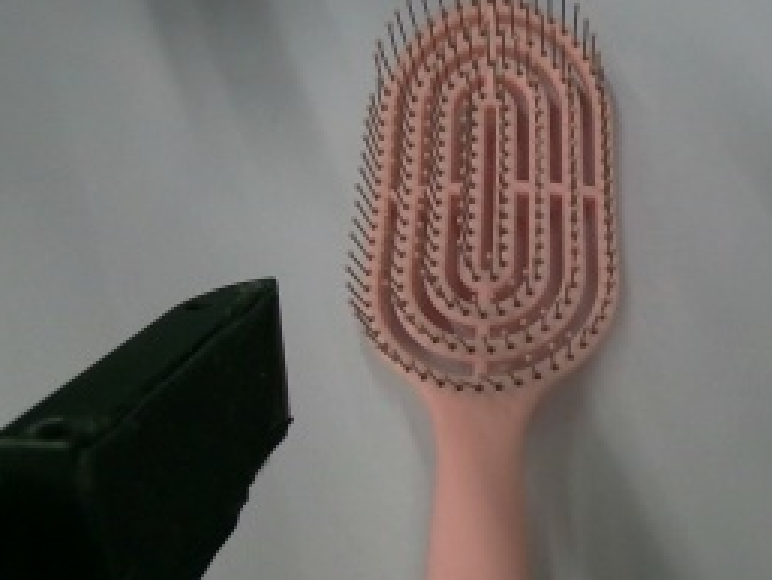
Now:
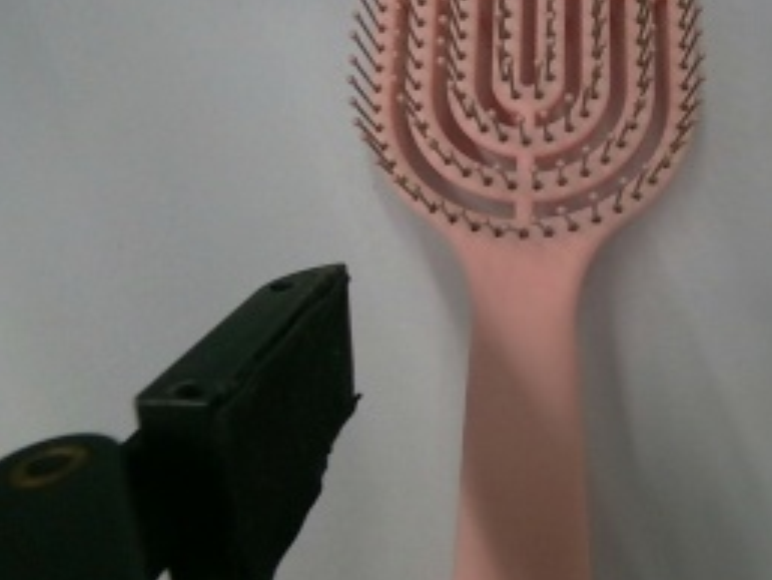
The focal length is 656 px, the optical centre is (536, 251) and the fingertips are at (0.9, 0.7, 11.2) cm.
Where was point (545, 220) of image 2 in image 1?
[496, 377]
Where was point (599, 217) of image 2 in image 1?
[539, 374]
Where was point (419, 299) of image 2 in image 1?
[395, 446]
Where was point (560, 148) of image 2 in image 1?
[509, 319]
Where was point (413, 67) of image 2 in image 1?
[397, 257]
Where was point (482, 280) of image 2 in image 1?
[444, 425]
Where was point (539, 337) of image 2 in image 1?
[490, 470]
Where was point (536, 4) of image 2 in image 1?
[492, 209]
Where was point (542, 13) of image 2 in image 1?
[496, 216]
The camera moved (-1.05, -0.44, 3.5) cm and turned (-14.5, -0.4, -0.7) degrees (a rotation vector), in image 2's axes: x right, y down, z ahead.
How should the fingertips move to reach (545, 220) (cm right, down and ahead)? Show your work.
Match in image 1: (496, 377)
Lens distortion: small
With the camera's turn undone = (496, 377) rotated by (14.5, 0.4, 0.7) degrees = (501, 209)
Parallax in x = 501 - 545 = -44 px
Pixels from centre = 501 - 536 = -35 px
Depth = (focal length * move right - pixels from centre * move ahead) / parallax = (656 * (-1.05) - (-35) * 3.5) / (-44) = (-688.8 - (-122.5)) / (-44) = -566.3 / (-44) = 12.9 cm
Right of the camera = (x - centre x) * depth / focal length = (545 - 536) * 12.9 / 656 = 0.2 cm
Down from the camera = (y - centre y) * depth / focal length = (220 - 251) * 12.9 / 656 = -0.6 cm
From the fingertips = (right, down, depth) - fingertips = (0.2, -0.6, 12.9) - (0.9, 0.7, 11.2) = (-0.7, -1.3, 1.7) cm
Would the fingertips close on that exact spot? no
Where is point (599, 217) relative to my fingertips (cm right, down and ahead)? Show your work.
Match in image 1: (539, 374)
Lens distortion: small
With the camera's turn undone = (539, 374) rotated by (14.5, 0.4, 0.7) degrees = (543, 207)
Parallax in x = 543 - 599 = -56 px
Pixels from centre = 543 - 536 = 7 px
Depth = (focal length * move right - pixels from centre * move ahead) / parallax = (656 * (-1.05) - 7 * 3.5) / (-56) = (-688.8 - 24.5) / (-56) = -713.3 / (-56) = 12.7 cm
Right of the camera = (x - centre x) * depth / focal length = (599 - 536) * 12.7 / 656 = 1.2 cm
Down from the camera = (y - centre y) * depth / focal length = (217 - 251) * 12.7 / 656 = -0.7 cm
From the fingertips = (right, down, depth) - fingertips = (1.2, -0.7, 12.7) - (0.9, 0.7, 11.2) = (0.3, -1.4, 1.5) cm
Would the fingertips close on that exact spot? no
